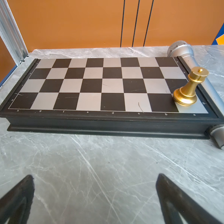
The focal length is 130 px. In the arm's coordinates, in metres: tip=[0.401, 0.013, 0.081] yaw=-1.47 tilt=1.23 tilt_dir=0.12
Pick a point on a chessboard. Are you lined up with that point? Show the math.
Chessboard: pixel (95, 85)
Spot straight below the gripper: (96, 201)
Error right in the picture ≈ 0.002 m
Error up in the picture ≈ 0.149 m
Picture right, in the arm's axes = (cos(yaw), sin(yaw)) = (cos(-1.47), sin(-1.47)) = (0.101, -0.995)
Picture up, in the arm's axes = (-sin(yaw), cos(yaw)) = (0.995, 0.101)
Move = error right × picture right + error up × picture up = 0.002 × (0.101, -0.995) + 0.149 × (0.995, 0.101) = (0.148, 0.013) m
New position = tip + move = (0.401, 0.013) + (0.148, 0.013) = (0.549, 0.026) m
Length of the move = √(0.148² + 0.013²) = 0.149 m
Lined up (within 0.02 m)? 0.149 ≥ 0.02, so no
